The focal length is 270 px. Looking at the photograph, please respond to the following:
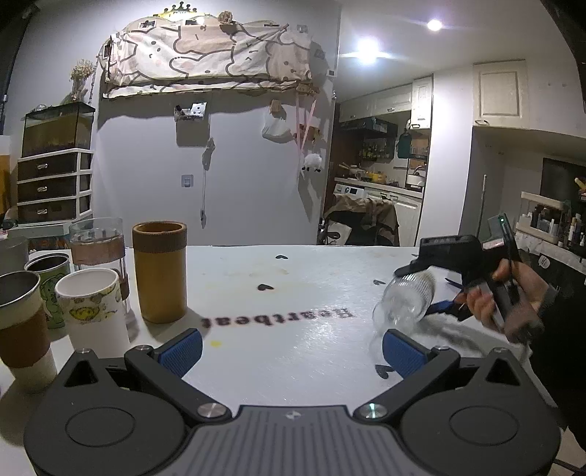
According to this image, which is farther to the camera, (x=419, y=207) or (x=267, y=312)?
(x=419, y=207)

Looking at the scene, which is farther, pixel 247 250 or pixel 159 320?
pixel 247 250

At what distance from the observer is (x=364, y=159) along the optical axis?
3461 millimetres

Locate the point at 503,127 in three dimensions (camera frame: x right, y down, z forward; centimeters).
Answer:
(133.4, -88.1, 116.4)

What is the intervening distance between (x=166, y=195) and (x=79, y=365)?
3.997 ft

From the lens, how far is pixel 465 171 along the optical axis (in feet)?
5.097

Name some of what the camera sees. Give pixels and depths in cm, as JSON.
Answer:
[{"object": "brown cylinder cup", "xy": [160, 271], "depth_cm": 31.1}, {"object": "white paper cup", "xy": [93, 307], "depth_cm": 17.8}, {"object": "brown sleeve", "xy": [98, 249], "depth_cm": 26.5}, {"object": "white table", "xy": [293, 329], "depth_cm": 35.7}]

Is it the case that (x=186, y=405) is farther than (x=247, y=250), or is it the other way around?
(x=247, y=250)

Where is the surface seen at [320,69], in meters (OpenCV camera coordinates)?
(0.141, -0.983, 1.098)

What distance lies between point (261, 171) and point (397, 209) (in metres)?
1.555

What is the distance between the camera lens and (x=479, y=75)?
1.195m

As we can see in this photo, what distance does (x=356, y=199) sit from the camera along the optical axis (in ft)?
4.598

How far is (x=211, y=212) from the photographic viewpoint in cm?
121.9

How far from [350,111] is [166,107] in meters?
2.746

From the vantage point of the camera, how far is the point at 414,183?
2.172 meters

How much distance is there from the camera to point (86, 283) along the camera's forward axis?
204 mm

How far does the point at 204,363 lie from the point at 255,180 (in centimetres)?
108.6

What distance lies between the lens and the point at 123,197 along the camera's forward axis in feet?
3.456
